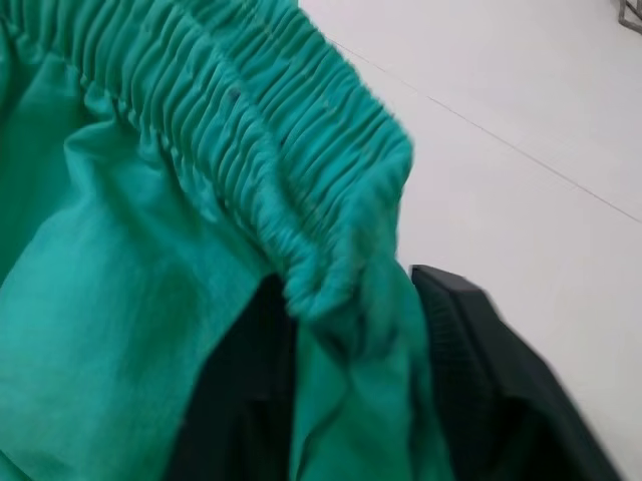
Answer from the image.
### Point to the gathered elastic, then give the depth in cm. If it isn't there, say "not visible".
(331, 291), 6.9 cm

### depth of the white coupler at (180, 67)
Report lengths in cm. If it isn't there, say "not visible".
not visible

